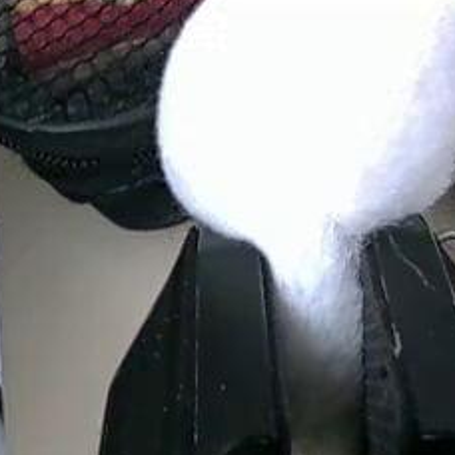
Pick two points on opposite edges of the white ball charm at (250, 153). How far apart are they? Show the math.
Actual span: about 2.8 cm
Edges: (157, 117), (408, 216)
Apparent span = sqrt((408 - 157)^2 + (216 - 117)^2) = 270 px
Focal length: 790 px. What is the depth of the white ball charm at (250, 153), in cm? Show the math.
Distance from the camera = focal length * actual span / apparent span = 790 * 2.8 / 270 = 8.2 cm
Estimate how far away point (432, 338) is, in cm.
6.7
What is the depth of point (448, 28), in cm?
8.1
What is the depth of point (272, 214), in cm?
7.8
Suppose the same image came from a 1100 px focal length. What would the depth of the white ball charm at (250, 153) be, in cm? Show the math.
Distance from the camera = focal length * actual span / apparent span = 1100 * 2.8 / 270 = 11.4 cm
